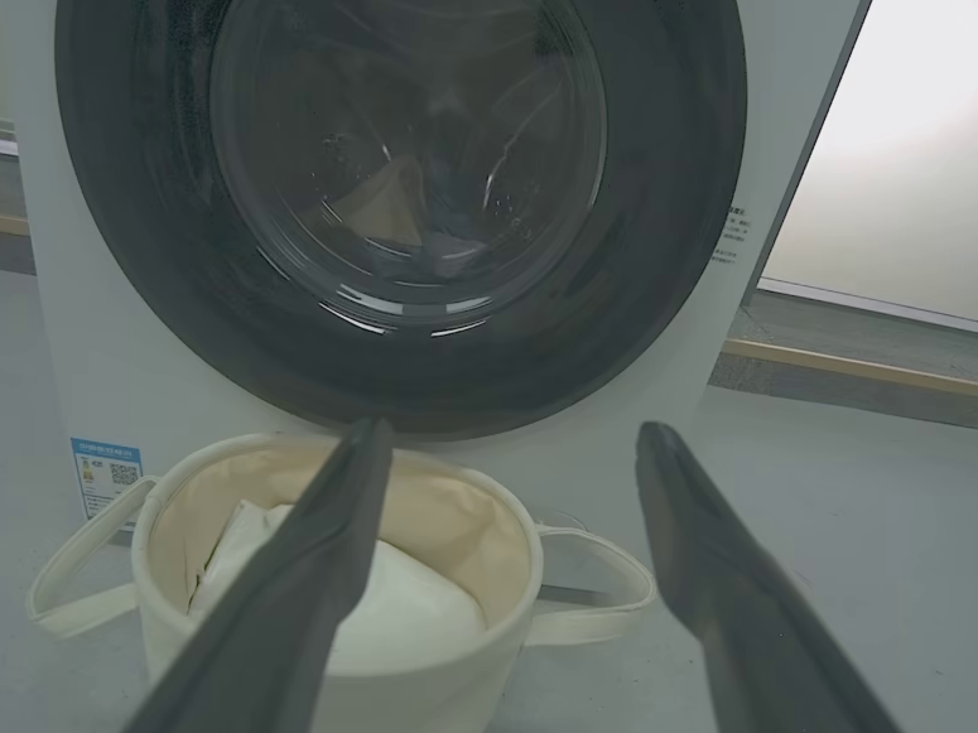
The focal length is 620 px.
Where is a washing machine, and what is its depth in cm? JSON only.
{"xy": [446, 231], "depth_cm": 62.6}
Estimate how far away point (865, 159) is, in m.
1.491
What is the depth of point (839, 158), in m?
1.490
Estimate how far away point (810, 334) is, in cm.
142.6
